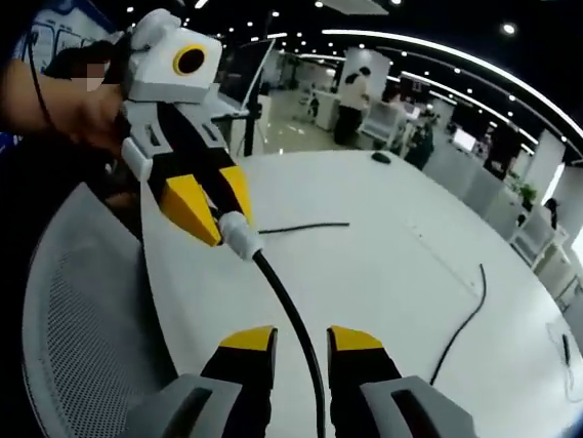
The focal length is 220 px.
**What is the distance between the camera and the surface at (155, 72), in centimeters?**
About 10.5 cm.

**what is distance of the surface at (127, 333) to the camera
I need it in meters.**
The depth is 0.184 m.

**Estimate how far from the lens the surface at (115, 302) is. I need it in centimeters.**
The camera is 19.6 cm from the surface at (115, 302).

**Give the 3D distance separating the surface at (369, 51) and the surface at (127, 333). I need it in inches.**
Close to 257.0 in.

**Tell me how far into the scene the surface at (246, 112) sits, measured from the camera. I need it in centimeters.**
Its depth is about 57.8 cm.

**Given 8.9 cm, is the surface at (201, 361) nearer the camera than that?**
no

